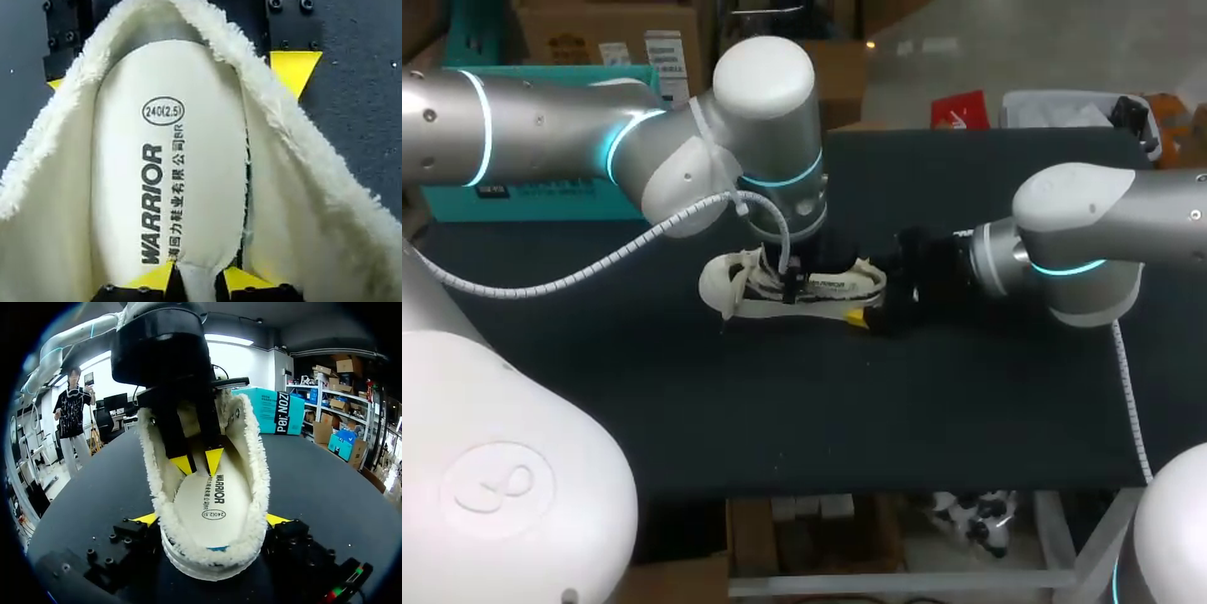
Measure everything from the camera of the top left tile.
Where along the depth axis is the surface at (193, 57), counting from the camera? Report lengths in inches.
3.9 inches
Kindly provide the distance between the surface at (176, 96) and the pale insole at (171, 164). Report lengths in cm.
2.7 centimetres
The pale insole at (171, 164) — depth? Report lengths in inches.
3.9 inches
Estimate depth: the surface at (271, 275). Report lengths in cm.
8.2 centimetres
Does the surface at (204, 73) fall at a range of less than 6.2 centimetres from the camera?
no
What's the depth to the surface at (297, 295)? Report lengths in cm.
6.7 centimetres
